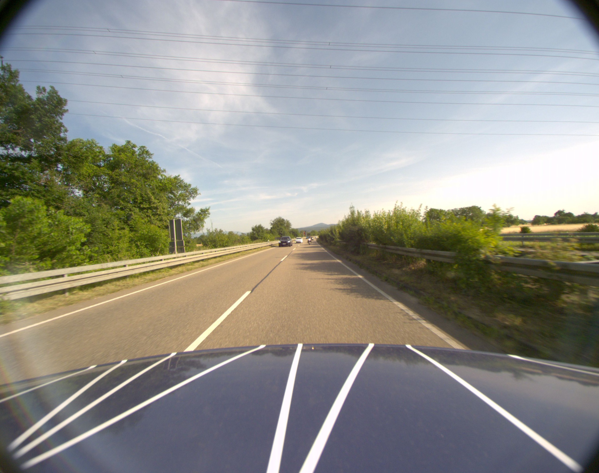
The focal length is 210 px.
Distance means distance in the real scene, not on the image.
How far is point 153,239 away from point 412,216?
16.0 meters

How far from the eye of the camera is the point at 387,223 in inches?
354

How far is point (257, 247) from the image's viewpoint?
2724 cm

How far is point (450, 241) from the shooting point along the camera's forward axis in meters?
5.30

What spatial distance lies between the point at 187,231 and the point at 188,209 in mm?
7356

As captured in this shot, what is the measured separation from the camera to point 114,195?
85.9 ft

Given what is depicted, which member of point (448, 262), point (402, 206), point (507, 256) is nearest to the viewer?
point (507, 256)

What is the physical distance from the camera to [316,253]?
20.1 m

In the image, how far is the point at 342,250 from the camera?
1991 centimetres

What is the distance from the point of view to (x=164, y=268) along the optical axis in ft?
31.6

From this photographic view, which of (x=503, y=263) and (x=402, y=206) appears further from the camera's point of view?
(x=402, y=206)

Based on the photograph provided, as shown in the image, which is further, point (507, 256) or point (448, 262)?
point (448, 262)

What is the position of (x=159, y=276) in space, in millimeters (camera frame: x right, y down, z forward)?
(-6362, 1671, 9470)

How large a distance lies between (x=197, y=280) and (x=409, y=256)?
844cm

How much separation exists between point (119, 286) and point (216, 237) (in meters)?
21.1

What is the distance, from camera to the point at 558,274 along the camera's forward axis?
3.06 metres

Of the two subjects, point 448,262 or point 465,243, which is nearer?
point 465,243

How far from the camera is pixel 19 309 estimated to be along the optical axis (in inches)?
193

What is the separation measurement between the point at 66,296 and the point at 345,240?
50.6 ft

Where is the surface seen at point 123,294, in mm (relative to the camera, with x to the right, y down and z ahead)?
(-5818, 1815, 6922)

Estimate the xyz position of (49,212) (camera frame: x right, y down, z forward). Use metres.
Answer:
(-10.11, -1.08, 8.46)

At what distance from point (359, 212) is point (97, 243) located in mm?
23199

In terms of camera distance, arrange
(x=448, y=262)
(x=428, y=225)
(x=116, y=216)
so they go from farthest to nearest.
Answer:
(x=116, y=216)
(x=428, y=225)
(x=448, y=262)
